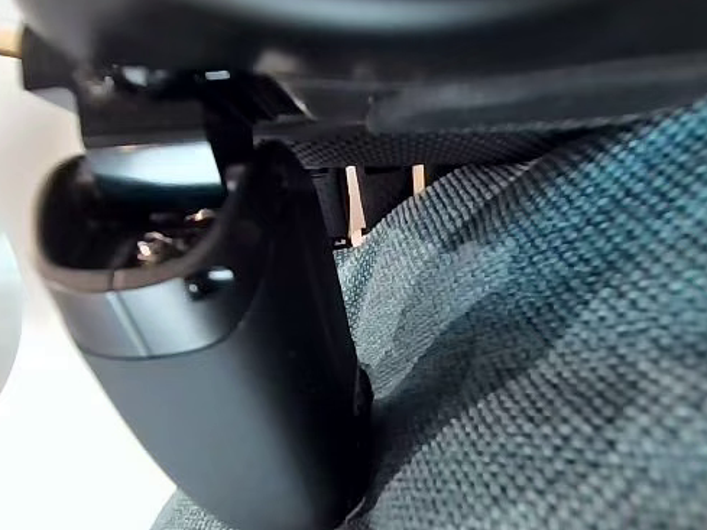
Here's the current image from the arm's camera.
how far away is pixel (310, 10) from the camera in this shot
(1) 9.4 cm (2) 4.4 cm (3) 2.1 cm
2
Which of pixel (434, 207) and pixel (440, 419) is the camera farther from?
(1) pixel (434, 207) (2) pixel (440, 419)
1
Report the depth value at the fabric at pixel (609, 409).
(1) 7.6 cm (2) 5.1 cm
2
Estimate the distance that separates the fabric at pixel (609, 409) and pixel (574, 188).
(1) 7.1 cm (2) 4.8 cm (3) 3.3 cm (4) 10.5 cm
3
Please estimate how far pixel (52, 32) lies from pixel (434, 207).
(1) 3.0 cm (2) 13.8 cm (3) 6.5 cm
3
